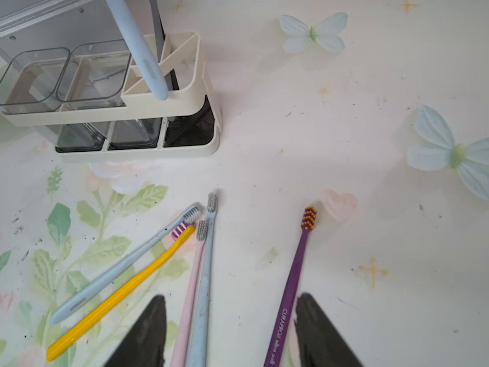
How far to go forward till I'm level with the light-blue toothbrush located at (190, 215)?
18.1 centimeters
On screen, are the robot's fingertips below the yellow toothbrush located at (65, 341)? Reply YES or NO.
NO
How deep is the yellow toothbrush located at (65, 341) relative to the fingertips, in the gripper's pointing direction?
9.7 centimeters
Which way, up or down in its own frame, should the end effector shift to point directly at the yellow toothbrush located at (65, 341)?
down
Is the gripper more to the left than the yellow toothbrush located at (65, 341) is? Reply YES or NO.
NO
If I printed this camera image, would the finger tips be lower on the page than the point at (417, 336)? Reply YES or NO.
NO
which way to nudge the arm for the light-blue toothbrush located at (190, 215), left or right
left
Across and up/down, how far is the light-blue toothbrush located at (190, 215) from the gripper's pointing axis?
left: 4.7 centimeters, down: 11.0 centimeters
